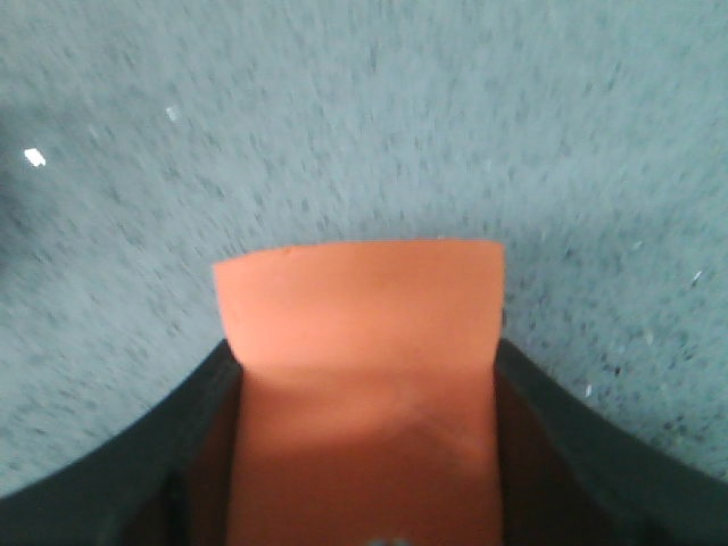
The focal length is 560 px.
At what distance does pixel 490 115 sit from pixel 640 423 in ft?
0.40

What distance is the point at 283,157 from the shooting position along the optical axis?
21.1 centimetres

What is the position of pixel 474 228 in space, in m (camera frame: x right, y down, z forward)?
(0.040, -0.007, 0.201)

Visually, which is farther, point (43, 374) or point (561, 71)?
point (561, 71)

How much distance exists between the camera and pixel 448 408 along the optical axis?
102 millimetres

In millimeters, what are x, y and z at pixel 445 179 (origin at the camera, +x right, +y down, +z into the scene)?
(30, -26, 208)

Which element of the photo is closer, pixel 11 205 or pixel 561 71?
pixel 11 205

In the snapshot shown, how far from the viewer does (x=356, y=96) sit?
22.1 centimetres

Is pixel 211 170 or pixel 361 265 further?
pixel 211 170

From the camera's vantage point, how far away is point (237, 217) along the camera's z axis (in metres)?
0.20

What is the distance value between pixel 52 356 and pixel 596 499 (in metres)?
0.17

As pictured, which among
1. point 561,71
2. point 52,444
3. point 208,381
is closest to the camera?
point 208,381

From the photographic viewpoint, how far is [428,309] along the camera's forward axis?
10.5 centimetres

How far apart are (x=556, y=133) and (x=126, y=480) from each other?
0.19 metres

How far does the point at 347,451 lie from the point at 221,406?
0.02 m

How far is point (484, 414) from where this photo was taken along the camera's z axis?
0.10 metres

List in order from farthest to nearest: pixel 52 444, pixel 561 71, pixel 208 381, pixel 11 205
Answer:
pixel 561 71 → pixel 11 205 → pixel 52 444 → pixel 208 381

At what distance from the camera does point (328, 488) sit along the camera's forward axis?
0.324 ft

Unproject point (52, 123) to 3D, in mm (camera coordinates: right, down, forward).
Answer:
(-120, -48, 216)

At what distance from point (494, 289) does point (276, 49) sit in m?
0.16

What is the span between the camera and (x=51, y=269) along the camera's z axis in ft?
0.64

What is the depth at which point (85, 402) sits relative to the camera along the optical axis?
179mm

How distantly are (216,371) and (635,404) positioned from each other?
0.14 metres
